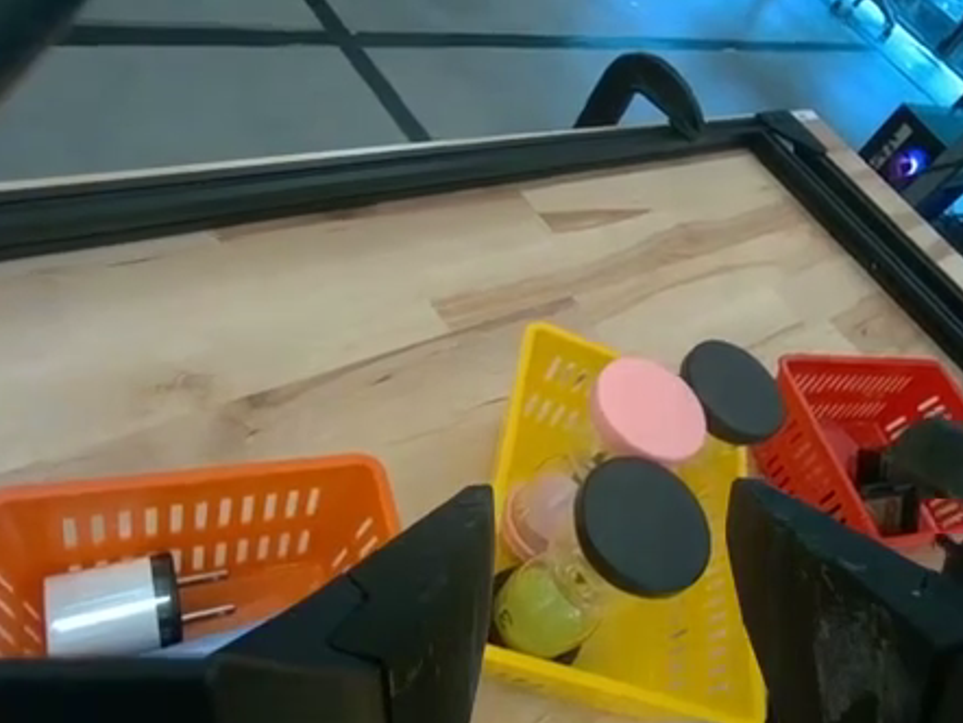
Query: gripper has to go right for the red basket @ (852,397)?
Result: Yes.
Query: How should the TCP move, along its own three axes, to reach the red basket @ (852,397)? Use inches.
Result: right by 7.0, down by 3.9 and forward by 12.7
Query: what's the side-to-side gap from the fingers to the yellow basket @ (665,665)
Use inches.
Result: right by 1.4
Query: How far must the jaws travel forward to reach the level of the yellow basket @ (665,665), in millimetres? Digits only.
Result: 143
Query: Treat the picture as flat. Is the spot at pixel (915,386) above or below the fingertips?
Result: Above.
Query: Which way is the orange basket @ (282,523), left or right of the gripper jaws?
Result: left
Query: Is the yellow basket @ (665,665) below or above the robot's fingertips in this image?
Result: Below.
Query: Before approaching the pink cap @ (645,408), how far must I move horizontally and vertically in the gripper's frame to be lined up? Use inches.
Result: right by 0.8 and down by 1.3
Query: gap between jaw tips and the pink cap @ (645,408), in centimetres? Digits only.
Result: 14.0
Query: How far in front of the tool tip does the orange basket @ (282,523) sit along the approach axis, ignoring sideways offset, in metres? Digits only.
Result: 0.118
